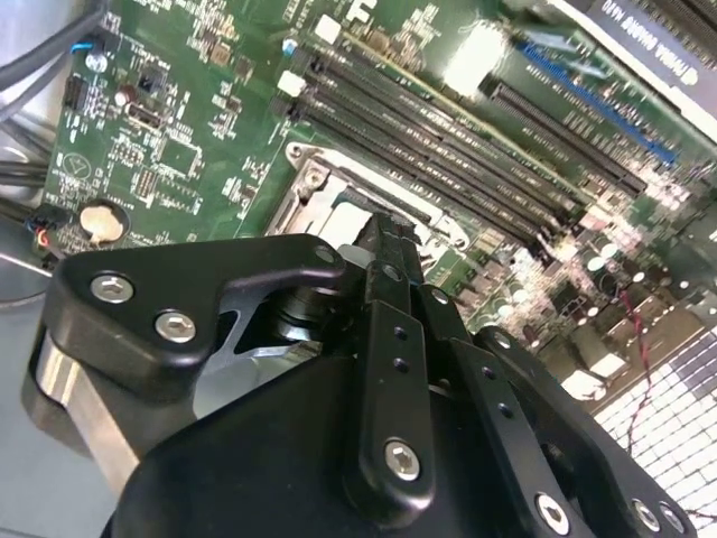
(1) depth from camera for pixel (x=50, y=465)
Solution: Approx. 167 mm.
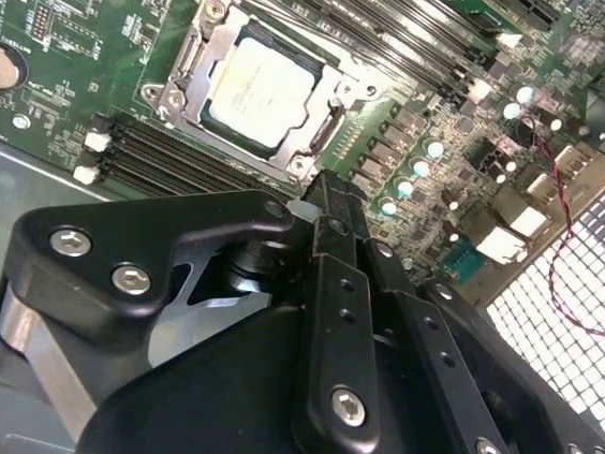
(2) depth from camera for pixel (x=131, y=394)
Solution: Approx. 58 mm.
